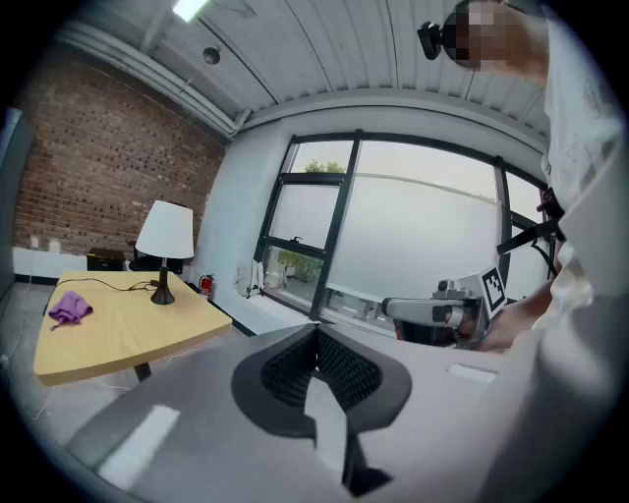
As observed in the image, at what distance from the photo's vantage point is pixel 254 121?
1.699 metres

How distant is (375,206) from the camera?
1.376 meters

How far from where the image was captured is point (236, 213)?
168.7 centimetres

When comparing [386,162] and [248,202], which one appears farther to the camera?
[248,202]

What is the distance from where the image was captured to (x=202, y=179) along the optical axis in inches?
72.68

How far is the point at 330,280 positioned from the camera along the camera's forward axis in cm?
147.7

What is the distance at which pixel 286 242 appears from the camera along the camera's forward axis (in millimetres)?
1694

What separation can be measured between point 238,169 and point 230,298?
1732 millimetres

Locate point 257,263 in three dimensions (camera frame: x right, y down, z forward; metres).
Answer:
(-0.628, 0.145, 1.604)

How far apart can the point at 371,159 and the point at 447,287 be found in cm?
169.5

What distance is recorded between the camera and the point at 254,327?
1.383 meters

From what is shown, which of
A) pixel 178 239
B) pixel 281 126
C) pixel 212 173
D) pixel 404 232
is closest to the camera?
pixel 178 239

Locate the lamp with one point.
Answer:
(165, 236)

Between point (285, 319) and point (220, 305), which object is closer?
point (285, 319)

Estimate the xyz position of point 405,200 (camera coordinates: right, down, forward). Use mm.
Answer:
(888, -487, 1268)

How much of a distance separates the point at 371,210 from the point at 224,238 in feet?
5.752

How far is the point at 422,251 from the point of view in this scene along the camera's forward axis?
1175 mm

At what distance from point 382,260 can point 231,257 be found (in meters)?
1.647
